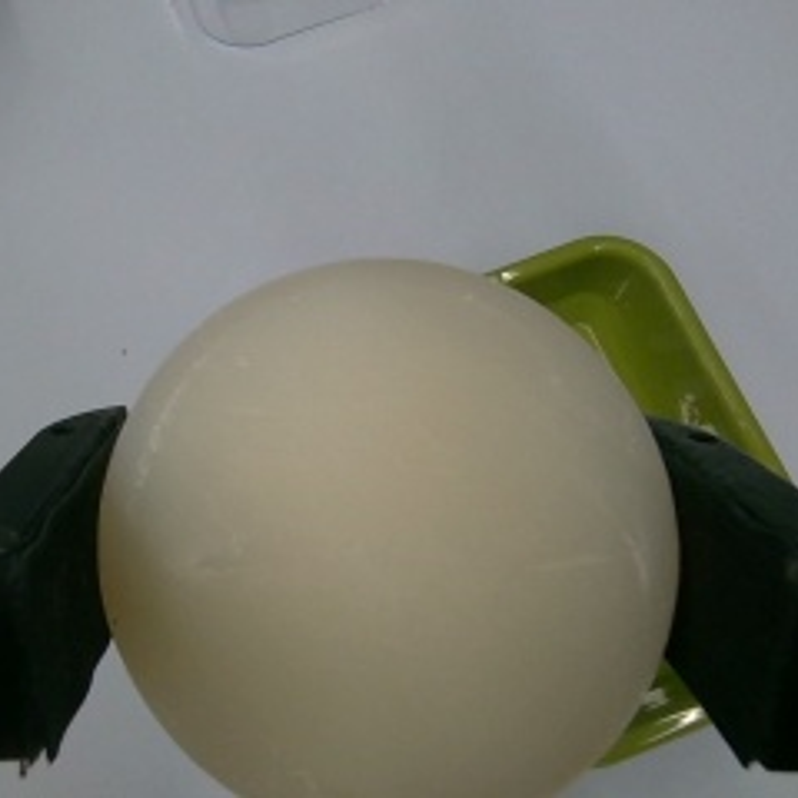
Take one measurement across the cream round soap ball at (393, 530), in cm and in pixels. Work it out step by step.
Actual span ≈ 6.3 cm
Edges: (101, 530), (673, 530)
Apparent span = 673 - 101 = 572 px
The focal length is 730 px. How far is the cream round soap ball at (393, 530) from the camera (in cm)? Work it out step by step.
Distance = focal length · actual span / apparent span = 730 · 6.3 / 572 = 8.0 cm
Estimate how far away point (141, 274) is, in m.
0.26
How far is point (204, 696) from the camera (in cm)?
7.8
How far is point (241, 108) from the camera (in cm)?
27.2
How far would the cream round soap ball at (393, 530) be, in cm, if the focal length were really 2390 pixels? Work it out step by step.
Distance = focal length · actual span / apparent span = 2390 · 6.3 / 572 = 26.3 cm
